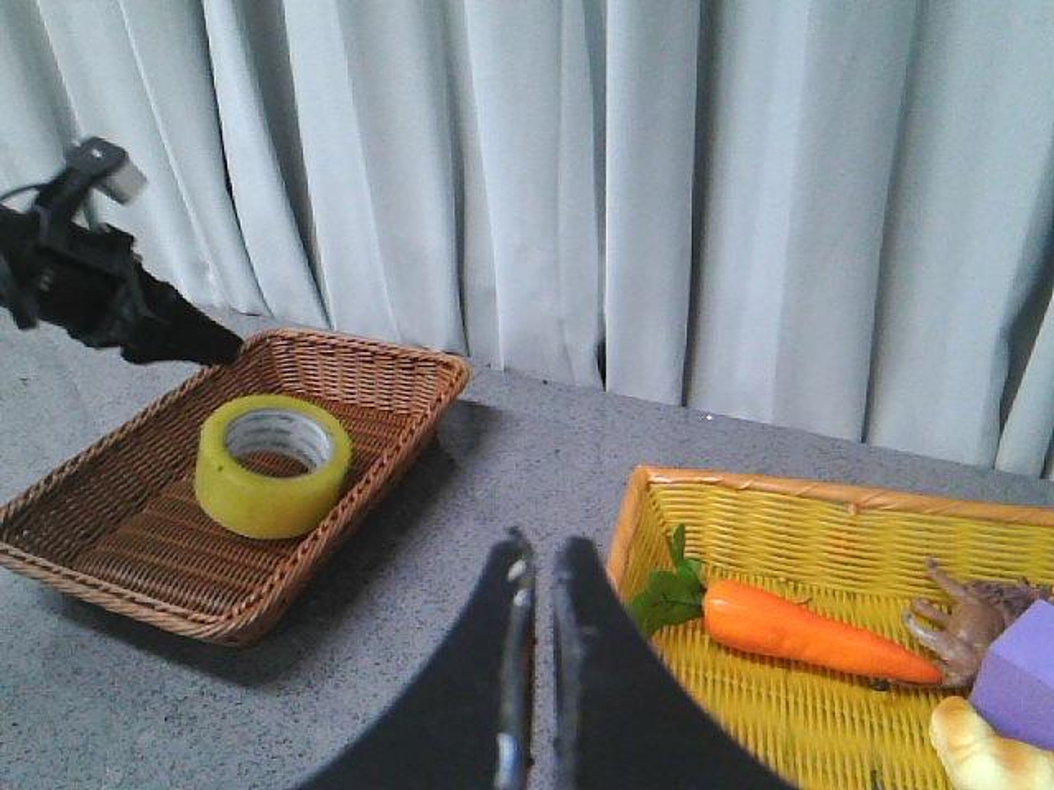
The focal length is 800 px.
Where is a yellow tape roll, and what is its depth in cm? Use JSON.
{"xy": [257, 506], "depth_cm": 60.2}
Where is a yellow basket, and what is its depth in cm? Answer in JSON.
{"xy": [844, 550], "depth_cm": 56.1}
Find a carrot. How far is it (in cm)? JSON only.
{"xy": [748, 618], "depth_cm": 50.1}
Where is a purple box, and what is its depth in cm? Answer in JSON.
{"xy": [1012, 695], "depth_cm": 44.3}
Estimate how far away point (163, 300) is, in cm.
50.9
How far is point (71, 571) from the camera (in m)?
0.522
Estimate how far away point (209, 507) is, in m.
0.618
